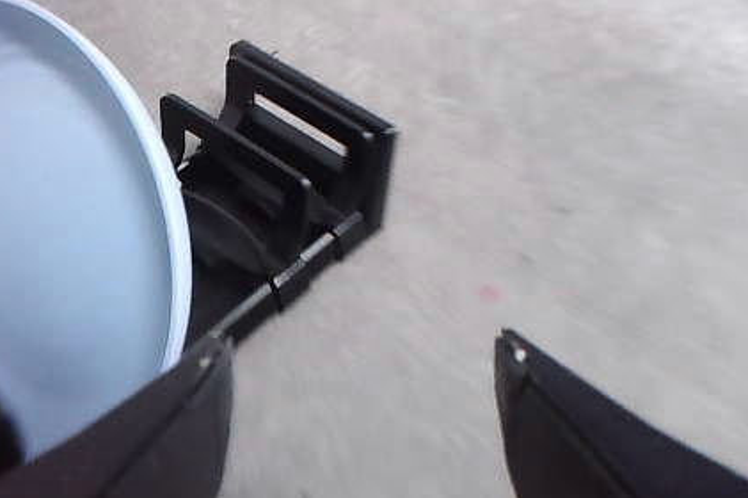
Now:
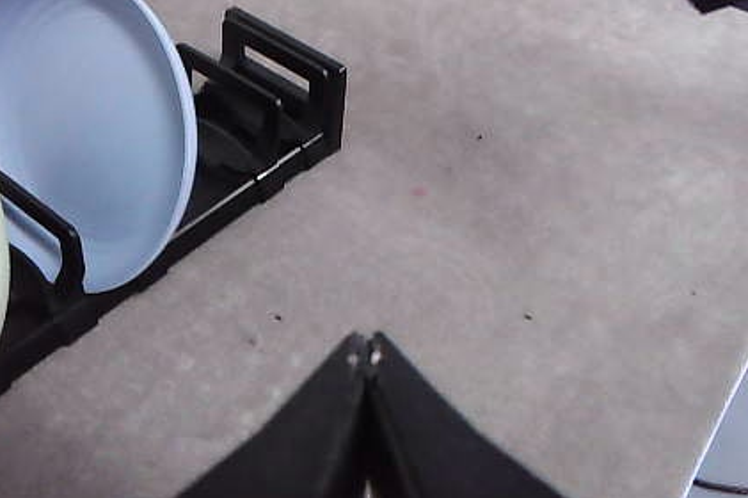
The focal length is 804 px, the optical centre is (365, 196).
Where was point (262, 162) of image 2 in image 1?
[280, 261]
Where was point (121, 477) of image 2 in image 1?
out of view
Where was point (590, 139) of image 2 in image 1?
[706, 211]
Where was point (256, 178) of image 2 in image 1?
[273, 283]
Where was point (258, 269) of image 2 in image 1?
[277, 420]
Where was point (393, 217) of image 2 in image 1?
[459, 333]
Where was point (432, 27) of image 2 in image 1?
[488, 56]
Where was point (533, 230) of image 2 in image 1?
[650, 350]
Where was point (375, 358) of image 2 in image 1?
on the gripper
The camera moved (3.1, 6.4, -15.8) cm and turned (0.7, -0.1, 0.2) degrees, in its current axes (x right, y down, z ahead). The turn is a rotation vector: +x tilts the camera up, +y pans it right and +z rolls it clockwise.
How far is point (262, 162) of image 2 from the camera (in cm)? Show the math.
Match in image 1: (280, 261)
Lens distortion: small
With the camera's turn undone = (280, 261) rotated by (-0.7, 0.1, -0.2) degrees = (282, 271)
Parallax in y = 271 − 162 = 109 px
Pixels from centre = 271 − 196 = 75 px
Depth = (focal length × move down − pixels from centre × move ahead) / parallax = (804 × 6.4 − 75 × (-15.8)) / 109 = (5145.6 − (-1185)) / 109 = 6330.6 / 109 = 58.1 cm
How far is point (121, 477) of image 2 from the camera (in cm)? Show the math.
Match in image 1: out of view, so can't triangulate
Depth by eye ≈ 43.6 cm
